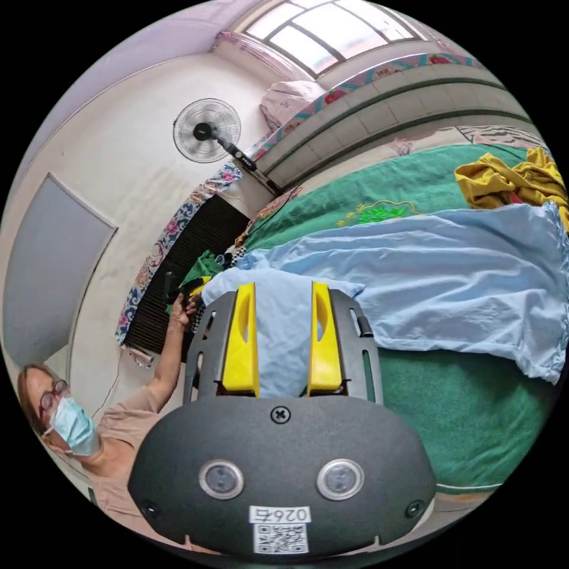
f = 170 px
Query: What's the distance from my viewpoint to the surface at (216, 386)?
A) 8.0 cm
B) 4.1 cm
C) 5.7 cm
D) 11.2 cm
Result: C
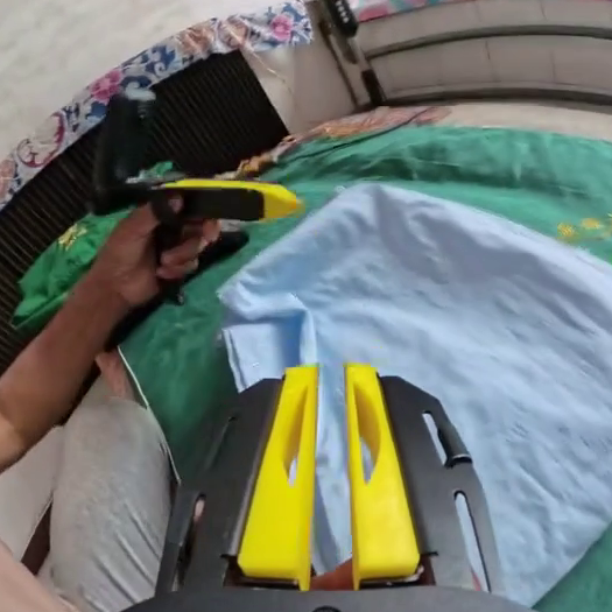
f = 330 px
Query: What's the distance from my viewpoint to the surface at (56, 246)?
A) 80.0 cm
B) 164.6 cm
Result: A
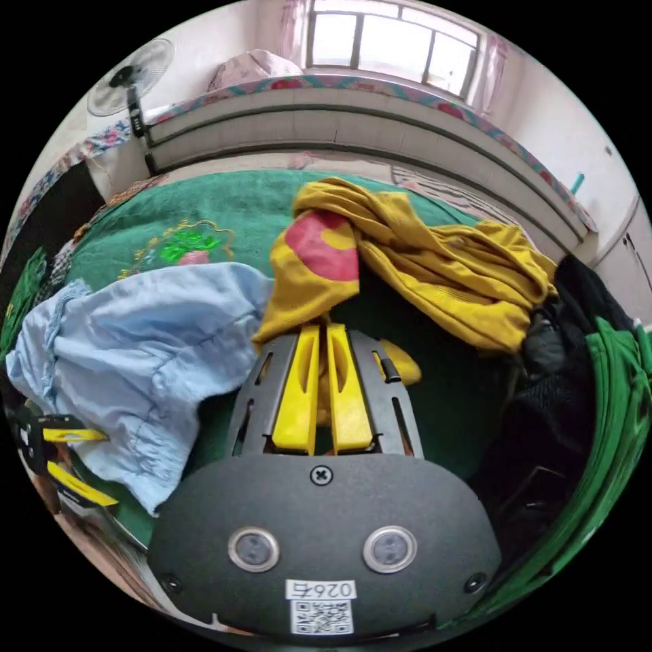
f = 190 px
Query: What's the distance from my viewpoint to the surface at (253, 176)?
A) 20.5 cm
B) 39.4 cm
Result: B
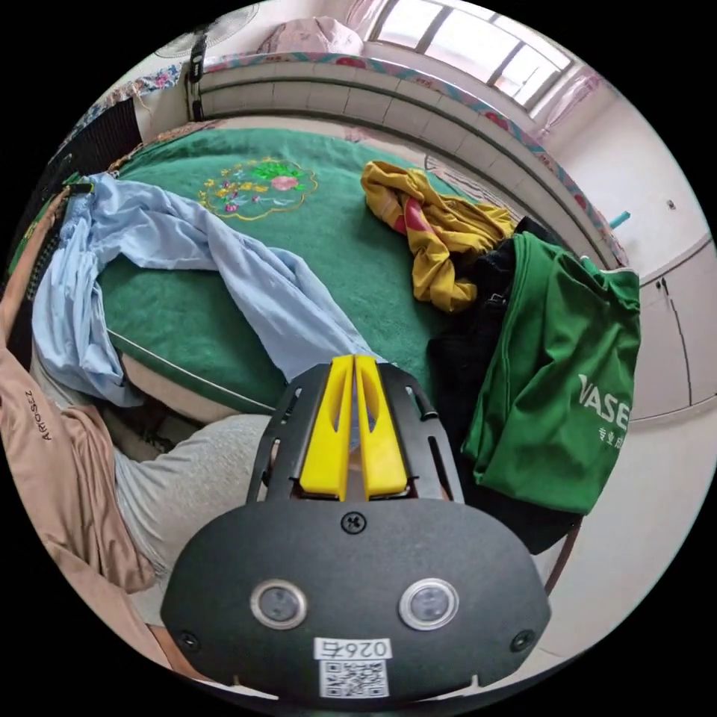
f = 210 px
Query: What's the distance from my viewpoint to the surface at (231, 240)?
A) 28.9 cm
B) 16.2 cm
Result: A
